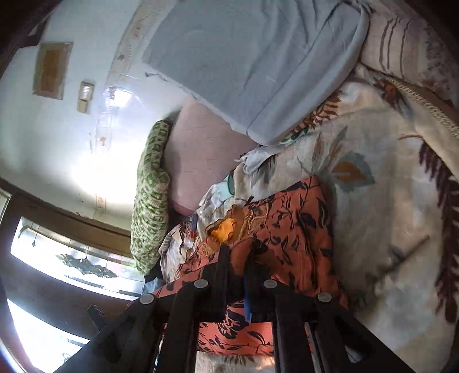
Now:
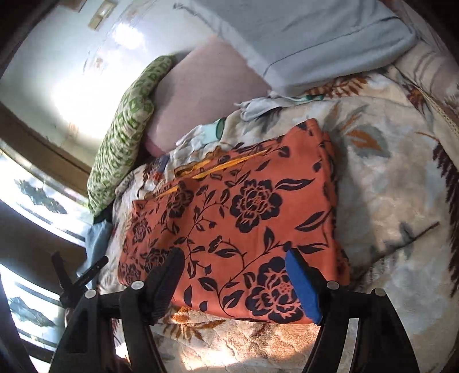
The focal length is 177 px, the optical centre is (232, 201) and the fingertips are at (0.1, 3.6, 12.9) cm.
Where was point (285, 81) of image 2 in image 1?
[266, 138]
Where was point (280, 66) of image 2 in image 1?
[256, 126]
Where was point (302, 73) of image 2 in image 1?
[277, 124]
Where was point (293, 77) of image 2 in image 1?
[271, 132]
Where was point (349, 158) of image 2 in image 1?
[337, 196]
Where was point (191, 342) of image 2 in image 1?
[246, 365]
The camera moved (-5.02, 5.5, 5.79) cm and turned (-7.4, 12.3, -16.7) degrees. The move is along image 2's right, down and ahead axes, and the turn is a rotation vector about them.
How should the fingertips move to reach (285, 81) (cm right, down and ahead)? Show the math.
Same point in image 1: (266, 138)
Lens distortion: too large to triangulate
Depth by eye ≈ 21.5 cm
Right of the camera ≈ 8.2 cm
Down from the camera ≈ -18.5 cm
From the fingertips = (right, down, depth) - fingertips = (8.2, -18.5, 21.5) - (0.1, 3.6, 12.9) = (8.1, -22.1, 8.6) cm
Would the fingertips close on that exact spot? no
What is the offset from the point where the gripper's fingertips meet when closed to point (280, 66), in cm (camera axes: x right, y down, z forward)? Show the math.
Same point in image 1: (256, 126)
Lens distortion: too large to triangulate
Depth by eye ≈ 20.1 cm
Right of the camera ≈ 7.3 cm
Down from the camera ≈ -20.5 cm
From the fingertips = (right, down, depth) - fingertips = (7.3, -20.5, 20.1) - (0.1, 3.6, 12.9) = (7.2, -24.1, 7.2) cm
Would the fingertips close on that exact spot? no
